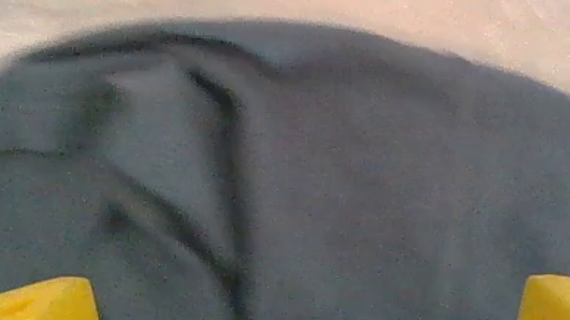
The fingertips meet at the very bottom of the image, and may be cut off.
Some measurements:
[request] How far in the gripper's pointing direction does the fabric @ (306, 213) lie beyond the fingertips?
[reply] ~0.105 m
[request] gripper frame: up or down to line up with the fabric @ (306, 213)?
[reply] down
